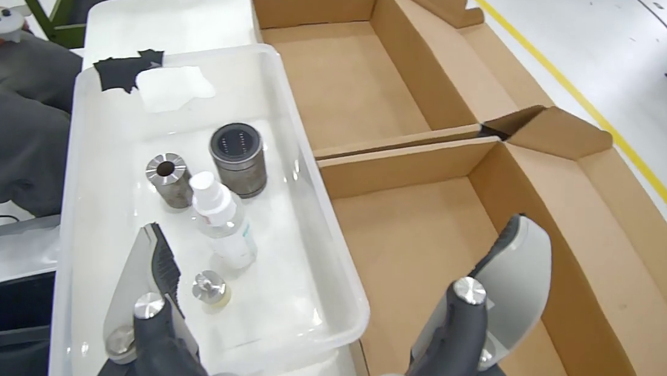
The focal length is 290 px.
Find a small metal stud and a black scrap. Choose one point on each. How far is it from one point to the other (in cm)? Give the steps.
Small metal stud: at (209, 290), depth ≈ 23.9 cm
Black scrap: at (119, 69), depth ≈ 27.9 cm
Gap in the image plane ≈ 23.1 cm
Depth gap = 27.9 − 23.9 = 4.0 cm
Straight-line distance = √(gap in the image plane² + depth gap²) = √(23.1² + 4.0²) = 23.4 cm
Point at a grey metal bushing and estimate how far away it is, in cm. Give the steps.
Pixel: (165, 180)
Edge pixels: (157, 191), (188, 169)
Apparent size = √((188 − 157)² + (191 − 169)²) = 38 px
Physical size ≈ 3.6 cm
Distance from the camera = focal length × physical size / apparent size = 290 × 3.6 / 38 = 27.5 cm
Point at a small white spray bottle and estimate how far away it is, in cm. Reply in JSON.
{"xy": [222, 220], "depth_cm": 20.7}
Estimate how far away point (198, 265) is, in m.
0.294
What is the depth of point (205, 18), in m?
0.479
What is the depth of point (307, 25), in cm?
48.2
